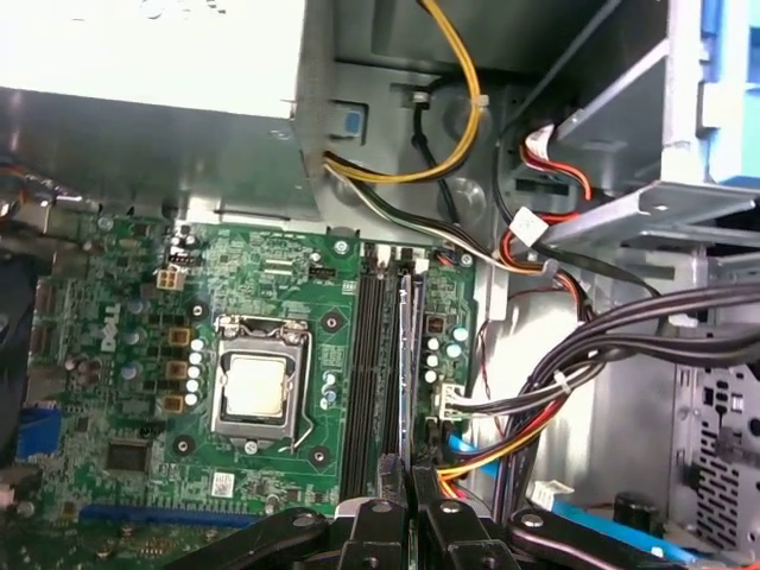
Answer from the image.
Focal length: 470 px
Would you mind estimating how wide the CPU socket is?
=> ~50 mm
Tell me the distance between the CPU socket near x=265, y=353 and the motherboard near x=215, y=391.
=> ~34 mm
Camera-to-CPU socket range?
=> ~260 mm
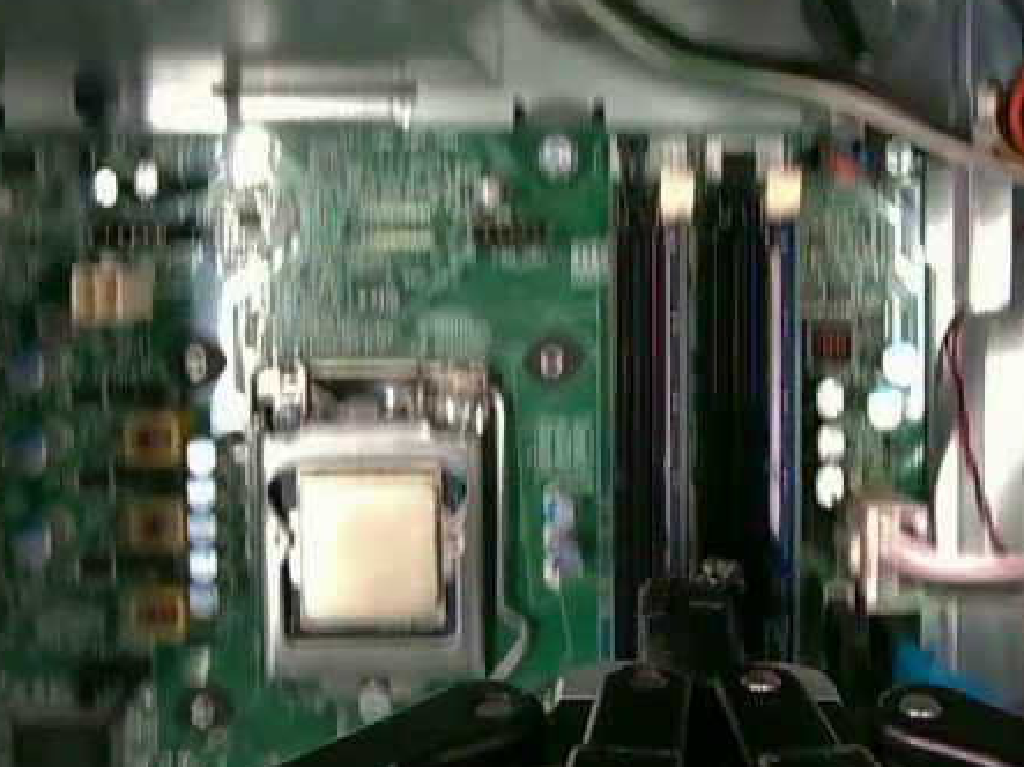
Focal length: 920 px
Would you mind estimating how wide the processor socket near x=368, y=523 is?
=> ~30 mm
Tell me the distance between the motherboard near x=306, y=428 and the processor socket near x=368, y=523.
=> ~24 mm
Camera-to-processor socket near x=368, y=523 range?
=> ~190 mm
